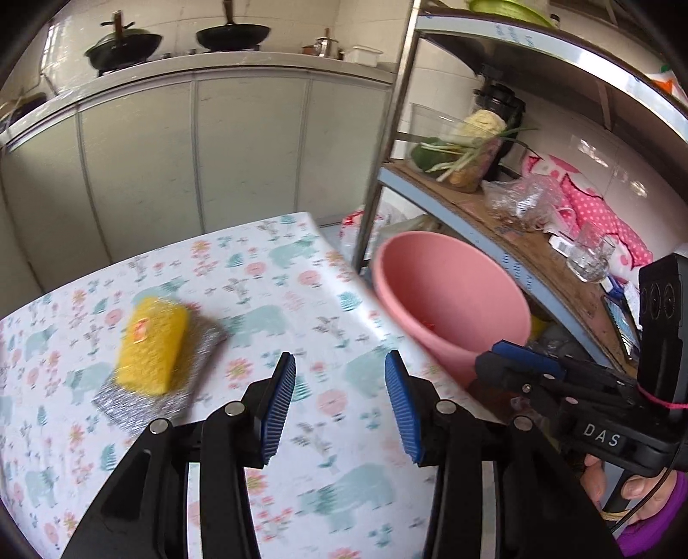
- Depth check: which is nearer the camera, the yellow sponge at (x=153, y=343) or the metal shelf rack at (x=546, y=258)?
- the yellow sponge
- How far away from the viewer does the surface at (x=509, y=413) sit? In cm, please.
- 49.9 cm
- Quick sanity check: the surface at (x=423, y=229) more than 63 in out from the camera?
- no
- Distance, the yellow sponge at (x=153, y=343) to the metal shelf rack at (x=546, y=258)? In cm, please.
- 53.7 cm
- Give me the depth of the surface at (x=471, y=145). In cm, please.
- 41.4 cm
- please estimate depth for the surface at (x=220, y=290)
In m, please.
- 0.251 m
